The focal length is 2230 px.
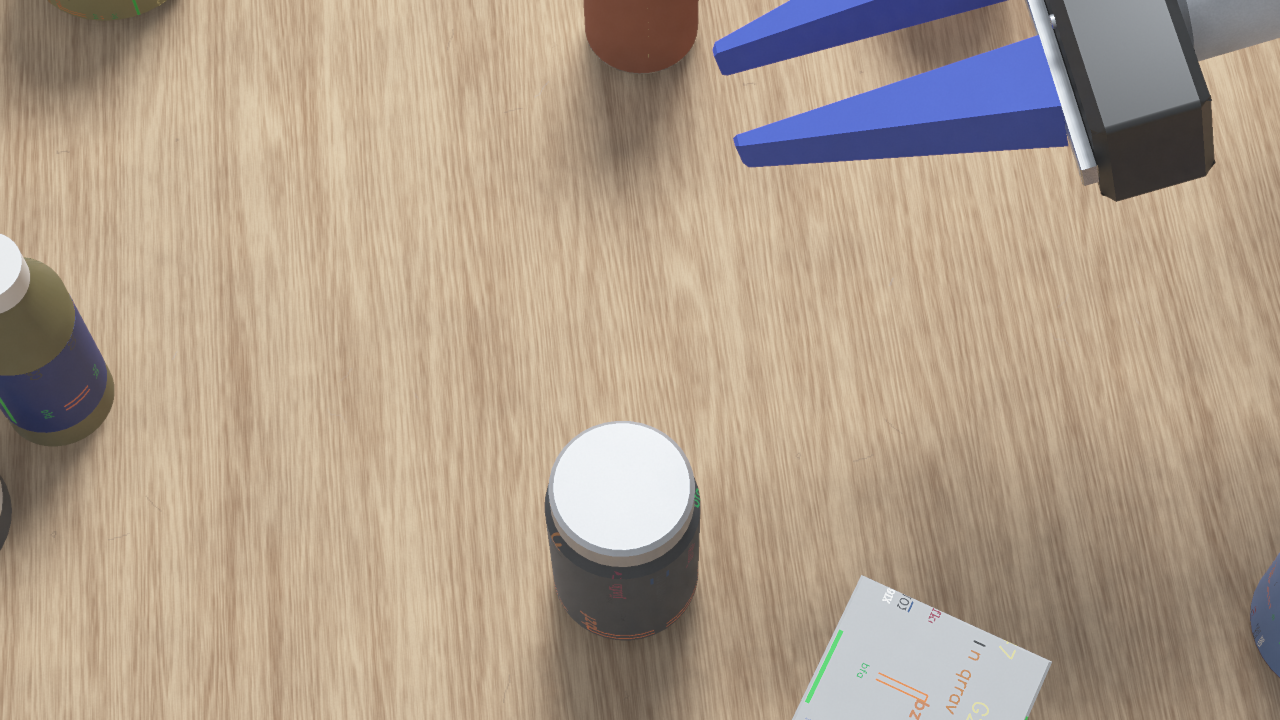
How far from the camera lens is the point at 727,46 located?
2.593ft

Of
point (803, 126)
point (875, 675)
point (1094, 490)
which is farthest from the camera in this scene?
point (1094, 490)

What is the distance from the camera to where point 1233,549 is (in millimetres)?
936

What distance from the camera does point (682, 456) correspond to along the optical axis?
2.787 ft

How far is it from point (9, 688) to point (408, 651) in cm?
16.4

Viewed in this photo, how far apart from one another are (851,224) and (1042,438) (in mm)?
131

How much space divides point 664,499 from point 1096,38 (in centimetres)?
23.8

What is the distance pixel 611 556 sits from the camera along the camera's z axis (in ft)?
2.74

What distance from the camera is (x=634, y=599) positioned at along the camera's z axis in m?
0.87

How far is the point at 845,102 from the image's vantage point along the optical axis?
2.515 feet

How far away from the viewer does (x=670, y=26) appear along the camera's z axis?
1007 mm

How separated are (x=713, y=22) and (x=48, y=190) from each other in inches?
12.48

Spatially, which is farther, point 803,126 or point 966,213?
point 966,213

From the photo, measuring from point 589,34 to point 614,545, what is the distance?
0.30 m

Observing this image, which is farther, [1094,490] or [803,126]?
[1094,490]

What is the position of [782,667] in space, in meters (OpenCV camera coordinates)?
(0.058, 0.126, 0.916)

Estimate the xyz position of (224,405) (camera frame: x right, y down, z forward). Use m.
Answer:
(-0.181, 0.020, 0.970)

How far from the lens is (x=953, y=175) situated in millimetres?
1015

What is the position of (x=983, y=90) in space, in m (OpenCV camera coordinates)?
(0.116, -0.091, 0.752)

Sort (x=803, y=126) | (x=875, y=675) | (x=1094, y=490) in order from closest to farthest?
1. (x=875, y=675)
2. (x=803, y=126)
3. (x=1094, y=490)

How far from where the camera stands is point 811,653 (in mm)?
919

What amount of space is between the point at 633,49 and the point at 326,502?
25.0 cm
